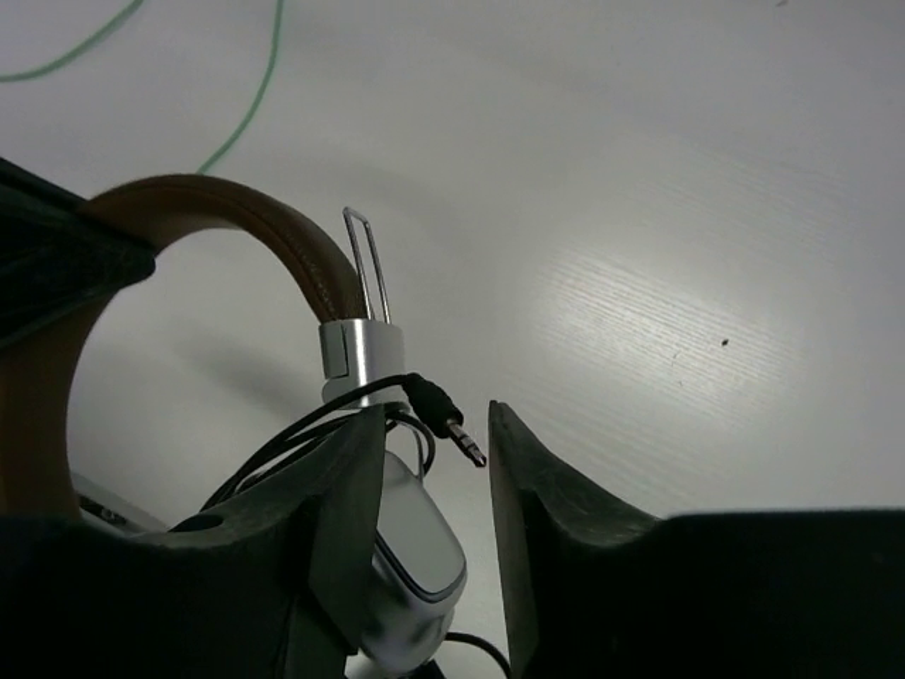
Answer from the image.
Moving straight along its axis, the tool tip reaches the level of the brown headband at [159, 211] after 71 mm.
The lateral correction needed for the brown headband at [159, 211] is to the left.
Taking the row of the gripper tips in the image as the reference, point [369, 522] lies below it.
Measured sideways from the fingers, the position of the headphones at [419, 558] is 4 mm left.
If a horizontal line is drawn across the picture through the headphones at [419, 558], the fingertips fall above it.
